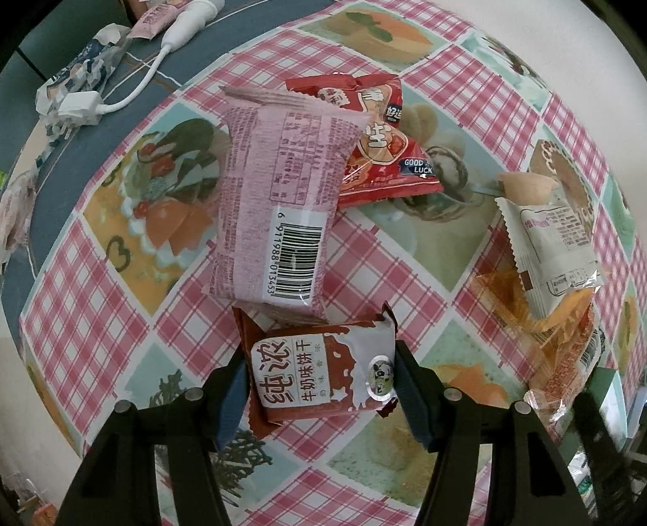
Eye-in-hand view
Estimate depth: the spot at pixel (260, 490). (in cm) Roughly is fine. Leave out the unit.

11

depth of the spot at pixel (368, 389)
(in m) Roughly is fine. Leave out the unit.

0.10

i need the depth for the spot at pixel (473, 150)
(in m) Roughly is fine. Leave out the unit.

0.15

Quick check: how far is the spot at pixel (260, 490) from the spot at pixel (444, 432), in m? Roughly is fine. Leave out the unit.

0.13

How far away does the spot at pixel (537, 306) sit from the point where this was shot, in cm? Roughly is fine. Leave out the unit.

9

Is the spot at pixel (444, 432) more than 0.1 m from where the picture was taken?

no

